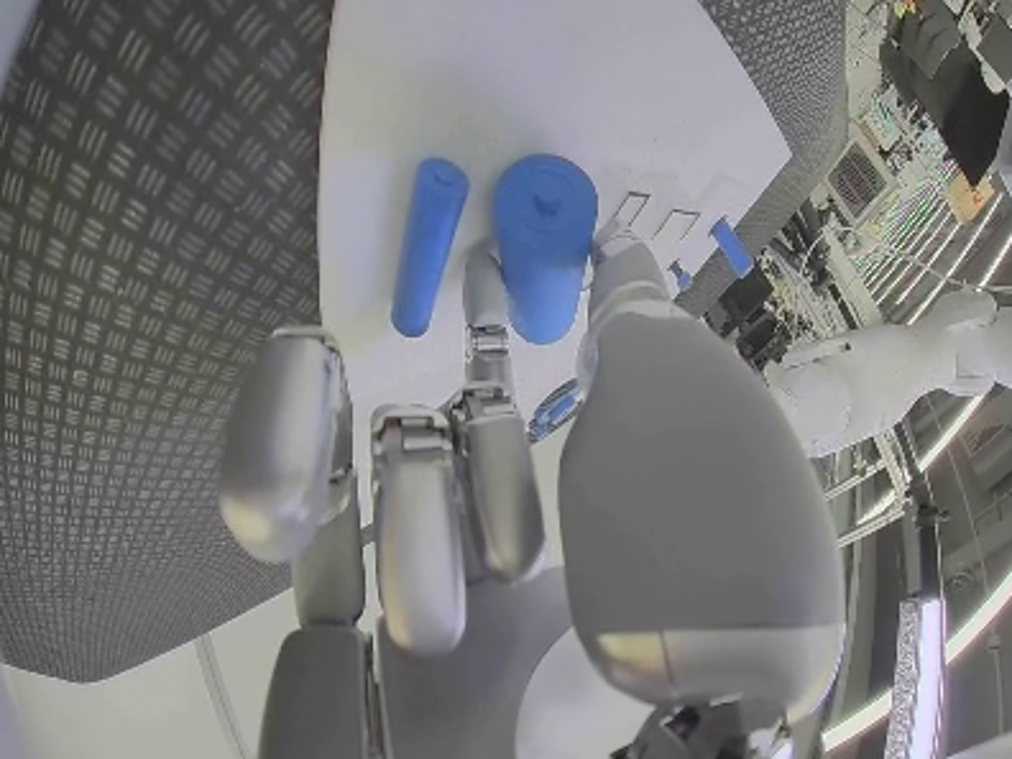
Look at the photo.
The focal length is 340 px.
Question: How big is the blue rod @ [428, 249] along its longest side?
Answer: 52 mm

Question: the depth at the blue rod @ [428, 249]?
Answer: 95 mm

